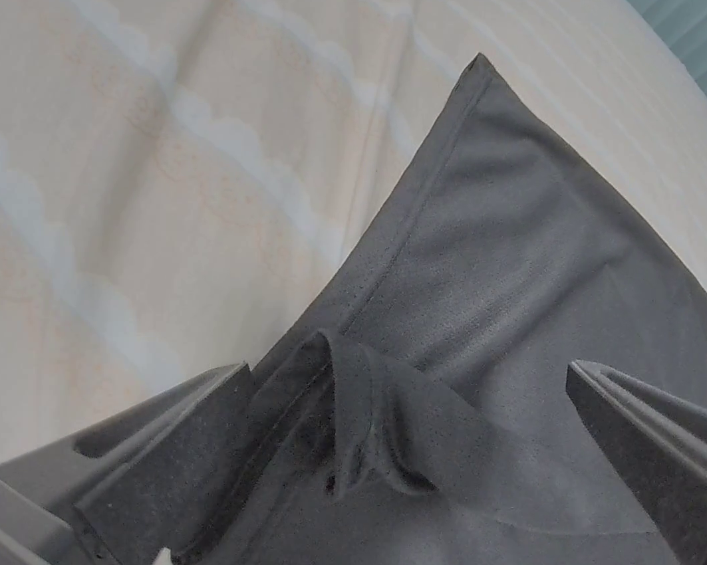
The estimated depth of point (519, 296) from the camera is 152 mm.
The distance from the camera to point (298, 8) comes out to 159 mm.
The estimated depth of point (611, 225) from the camera is 193 mm.
The real-world distance between point (611, 225) and point (643, 99) is approximately 327 mm.
The estimated depth of point (632, 322) from the camera is 178 mm.
Between point (289, 336) and point (658, 131), the object deeper in the scene is point (658, 131).
From the viewpoint of this photo, point (643, 99) is 322 mm away.
